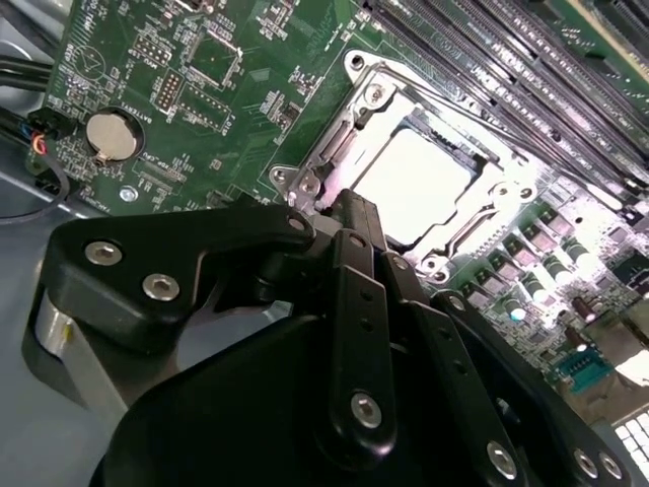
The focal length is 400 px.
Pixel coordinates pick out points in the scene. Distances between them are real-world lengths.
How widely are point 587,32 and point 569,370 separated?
19.1cm

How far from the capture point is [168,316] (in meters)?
0.07

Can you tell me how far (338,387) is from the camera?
2.62 inches

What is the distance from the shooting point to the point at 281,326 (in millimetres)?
87

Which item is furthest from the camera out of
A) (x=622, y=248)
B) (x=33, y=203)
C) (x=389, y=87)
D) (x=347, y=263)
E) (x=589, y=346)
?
(x=589, y=346)

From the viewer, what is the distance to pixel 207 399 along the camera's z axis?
0.208 feet

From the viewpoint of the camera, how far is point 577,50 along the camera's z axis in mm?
146

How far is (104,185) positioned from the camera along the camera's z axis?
0.600ft

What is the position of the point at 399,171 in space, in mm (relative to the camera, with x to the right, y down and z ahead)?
(32, -29, 168)

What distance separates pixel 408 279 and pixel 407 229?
2.60 inches

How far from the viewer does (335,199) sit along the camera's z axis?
161 mm

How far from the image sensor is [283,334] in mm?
84

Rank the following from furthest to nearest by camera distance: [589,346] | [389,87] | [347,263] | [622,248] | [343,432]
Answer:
[589,346]
[622,248]
[389,87]
[347,263]
[343,432]

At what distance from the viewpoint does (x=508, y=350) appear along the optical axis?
0.361 feet

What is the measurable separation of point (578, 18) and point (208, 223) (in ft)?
0.41

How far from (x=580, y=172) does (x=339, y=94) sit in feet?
0.36

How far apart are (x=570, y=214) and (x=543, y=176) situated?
2.7 centimetres

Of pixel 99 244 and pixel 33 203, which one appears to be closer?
pixel 99 244

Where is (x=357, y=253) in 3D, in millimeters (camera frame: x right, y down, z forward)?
(10, 4, 116)

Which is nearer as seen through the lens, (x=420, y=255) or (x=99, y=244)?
(x=99, y=244)

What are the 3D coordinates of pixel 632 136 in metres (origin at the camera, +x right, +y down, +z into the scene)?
(0.128, -0.043, 0.164)
